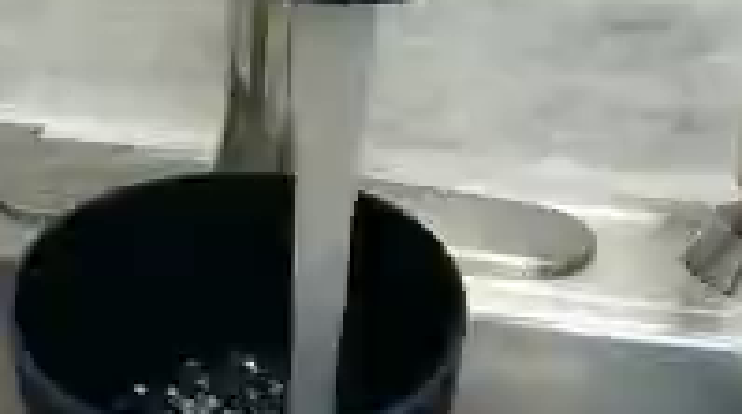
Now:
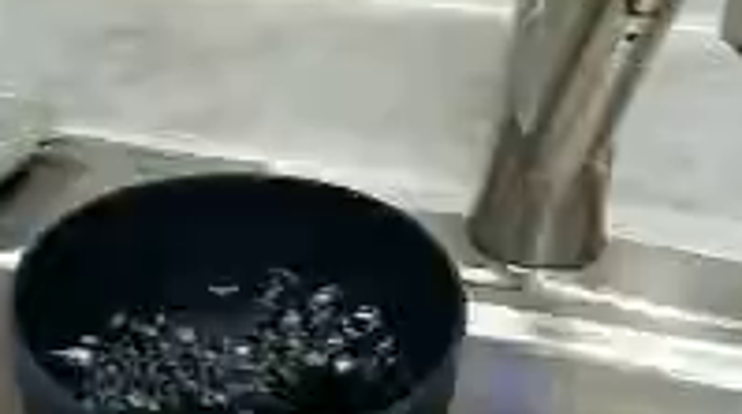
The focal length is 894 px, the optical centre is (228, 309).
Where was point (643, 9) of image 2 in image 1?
out of view
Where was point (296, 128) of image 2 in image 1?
[68, 87]
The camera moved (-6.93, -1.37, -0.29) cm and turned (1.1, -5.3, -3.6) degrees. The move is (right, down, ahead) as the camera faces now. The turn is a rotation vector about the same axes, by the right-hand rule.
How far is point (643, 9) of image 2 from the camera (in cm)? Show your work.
In image 1: out of view, so can't triangulate
Depth by eye: about 25.9 cm
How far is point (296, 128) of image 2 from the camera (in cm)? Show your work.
In image 1: (68, 87)
Lens distortion: small
With the camera's turn undone = (68, 87) rotated by (-1.1, 5.3, 3.6) degrees = (166, 101)
Shift in x = 166 - 296 = -130 px
Pixels from centre = 166 - 228 = -62 px
Depth = (focal length * move right - pixels from centre * move ahead) / shift = (894 * (-6.93) - (-62) * (-0.29)) / (-130) = (-6195.42 - 17.98) / (-130) = -6213.4 / (-130) = 47.8 cm
